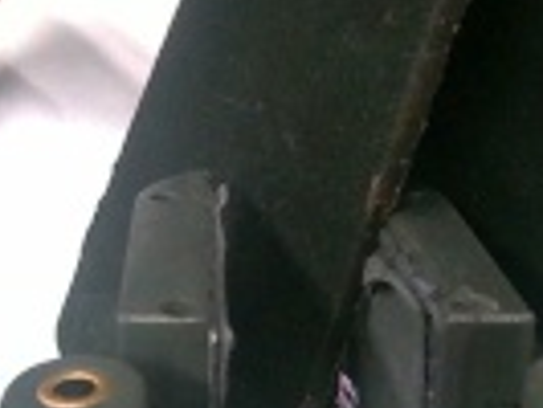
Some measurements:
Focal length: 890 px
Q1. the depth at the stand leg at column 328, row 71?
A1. 9.1 centimetres

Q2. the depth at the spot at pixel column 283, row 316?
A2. 9.3 centimetres

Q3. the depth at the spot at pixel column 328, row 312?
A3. 8.9 centimetres

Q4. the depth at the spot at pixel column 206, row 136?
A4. 10.7 centimetres

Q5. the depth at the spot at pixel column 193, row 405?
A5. 7.3 centimetres

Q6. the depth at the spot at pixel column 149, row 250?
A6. 8.3 centimetres

